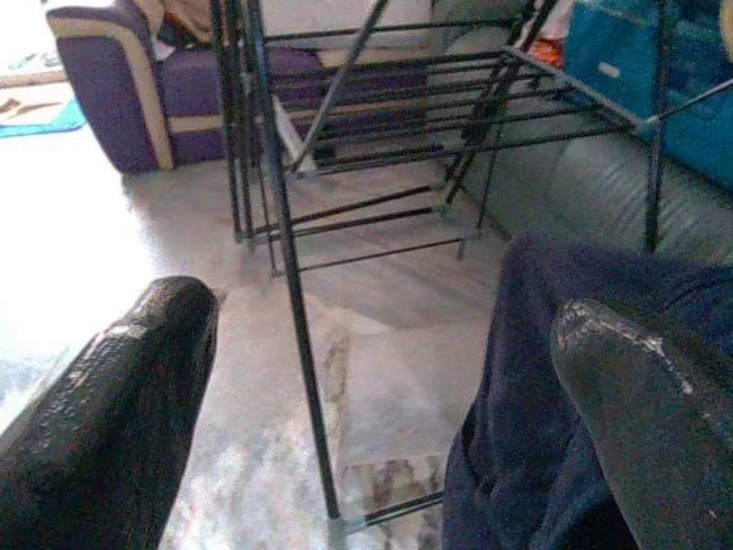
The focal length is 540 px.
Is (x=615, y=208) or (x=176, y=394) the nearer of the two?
(x=176, y=394)

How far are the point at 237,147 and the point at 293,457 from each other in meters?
0.58

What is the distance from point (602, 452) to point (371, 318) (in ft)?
3.44

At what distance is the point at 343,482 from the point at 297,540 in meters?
0.11

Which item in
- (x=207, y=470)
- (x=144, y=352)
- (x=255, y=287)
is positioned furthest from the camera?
(x=255, y=287)

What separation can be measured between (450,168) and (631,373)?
1327 mm

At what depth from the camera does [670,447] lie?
0.231 feet

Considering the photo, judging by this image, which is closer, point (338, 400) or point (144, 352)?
point (144, 352)

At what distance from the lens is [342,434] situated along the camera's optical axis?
92.9 centimetres

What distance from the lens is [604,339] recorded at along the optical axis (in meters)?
0.09

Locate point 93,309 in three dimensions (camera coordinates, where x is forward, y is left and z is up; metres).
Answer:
(1.141, 0.588, -0.075)

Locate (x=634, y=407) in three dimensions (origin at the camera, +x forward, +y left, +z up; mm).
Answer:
(79, -39, -19)

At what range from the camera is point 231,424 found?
93.1 cm

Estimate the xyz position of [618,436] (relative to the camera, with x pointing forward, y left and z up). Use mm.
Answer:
(84, -39, -25)

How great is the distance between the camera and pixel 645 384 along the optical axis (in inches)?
2.99

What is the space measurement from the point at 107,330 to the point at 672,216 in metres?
0.89

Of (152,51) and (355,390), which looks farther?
(152,51)

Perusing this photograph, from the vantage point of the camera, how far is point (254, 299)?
117.4cm

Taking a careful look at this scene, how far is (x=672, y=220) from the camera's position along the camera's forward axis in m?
0.81

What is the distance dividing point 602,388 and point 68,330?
47.28 inches

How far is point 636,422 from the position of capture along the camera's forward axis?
78 mm

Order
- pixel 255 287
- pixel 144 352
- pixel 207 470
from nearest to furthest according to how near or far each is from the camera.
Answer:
pixel 144 352
pixel 207 470
pixel 255 287

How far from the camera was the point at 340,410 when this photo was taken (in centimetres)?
96.5
